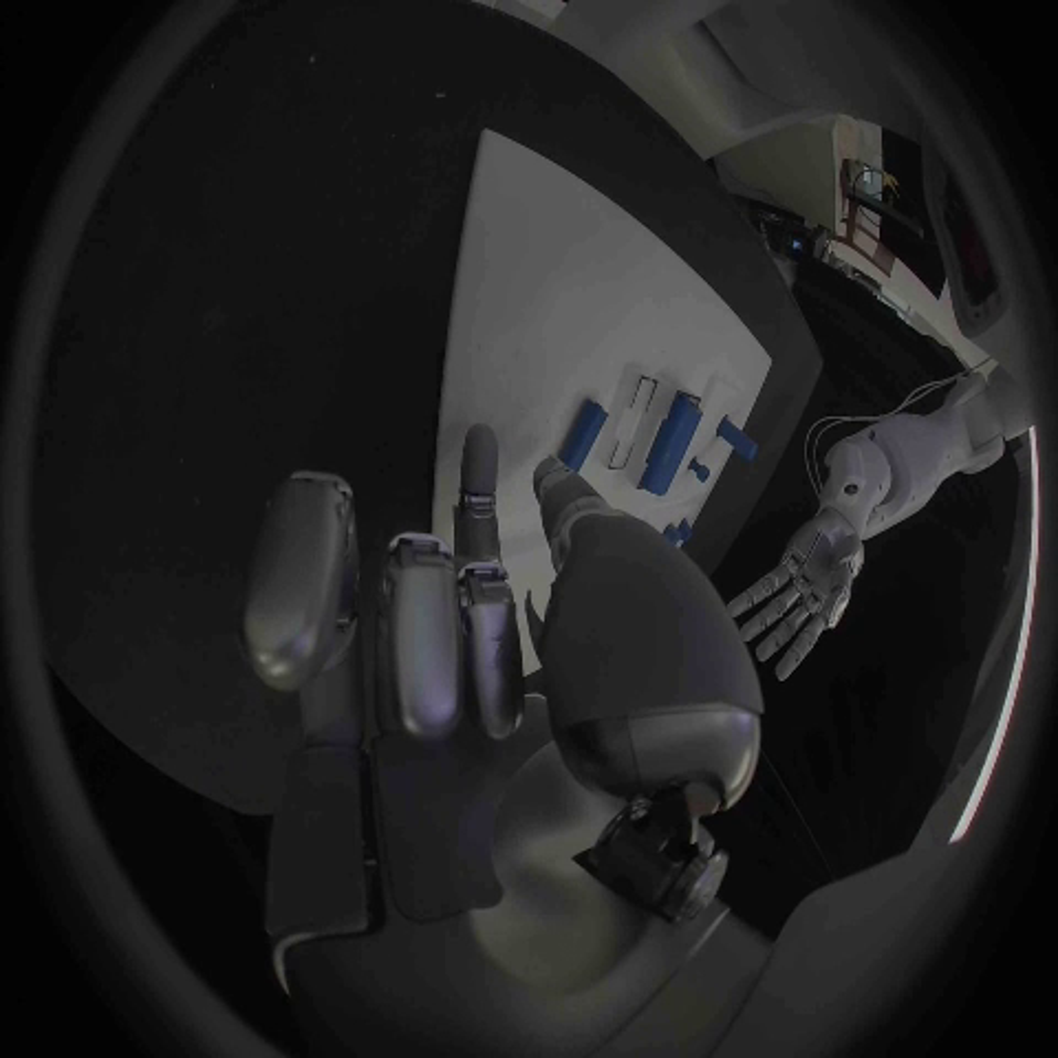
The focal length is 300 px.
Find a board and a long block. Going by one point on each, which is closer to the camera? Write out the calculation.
Board: pixel (552, 265), depth: about 11.9 cm
Long block: pixel (677, 437), depth: about 19.4 cm
Compare the depths: 11.9 < 19.4
Closer: board
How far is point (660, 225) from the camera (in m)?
0.13
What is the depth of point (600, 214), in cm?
11.2
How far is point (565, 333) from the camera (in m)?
0.14
